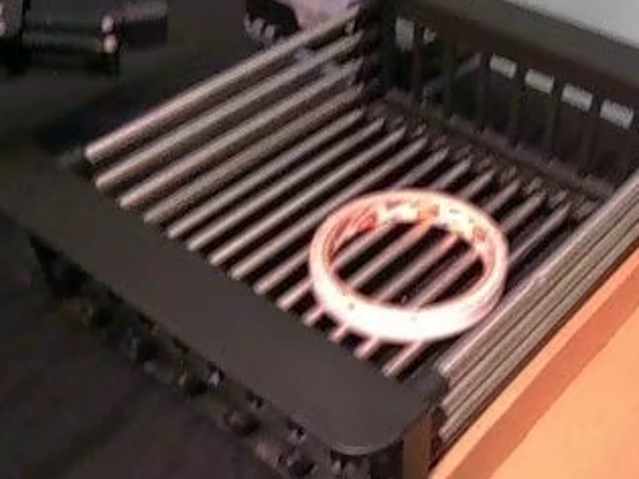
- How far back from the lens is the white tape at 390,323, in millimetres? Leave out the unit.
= 346
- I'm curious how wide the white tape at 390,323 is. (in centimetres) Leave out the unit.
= 9.1
